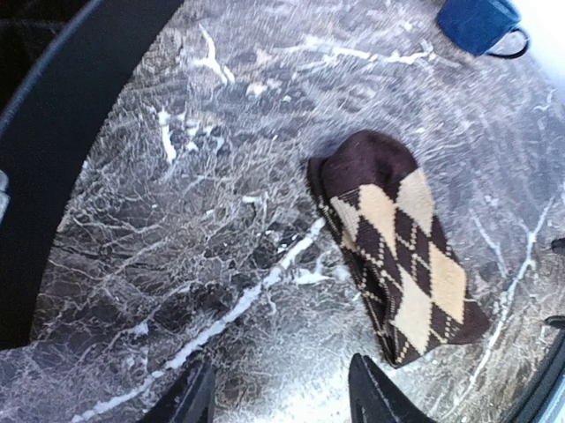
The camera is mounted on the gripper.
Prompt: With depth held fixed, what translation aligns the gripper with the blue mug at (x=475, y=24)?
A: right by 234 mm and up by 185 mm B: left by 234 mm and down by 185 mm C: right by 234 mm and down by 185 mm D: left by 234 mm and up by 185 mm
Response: A

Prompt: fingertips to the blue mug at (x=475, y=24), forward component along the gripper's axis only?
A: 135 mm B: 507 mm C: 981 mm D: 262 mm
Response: D

